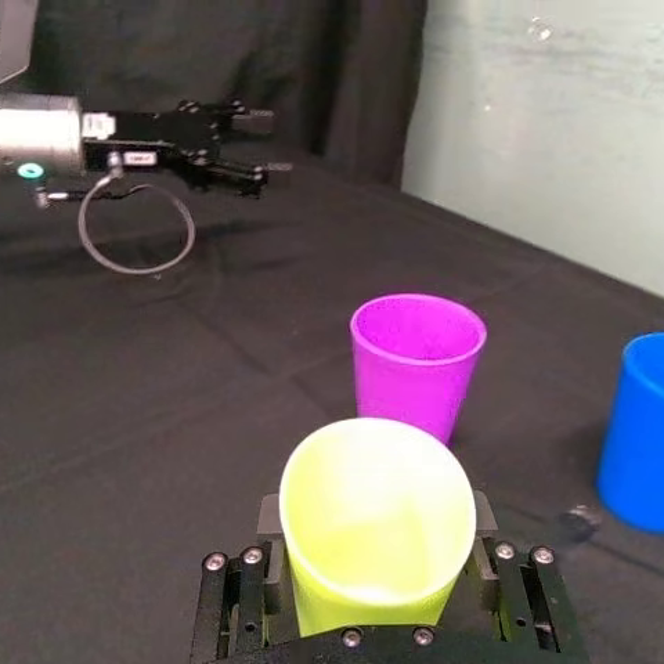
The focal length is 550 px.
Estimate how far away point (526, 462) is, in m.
0.302
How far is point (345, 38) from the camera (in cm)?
84.3
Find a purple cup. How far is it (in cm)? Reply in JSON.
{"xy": [418, 342], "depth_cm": 29.7}
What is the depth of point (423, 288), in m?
0.476
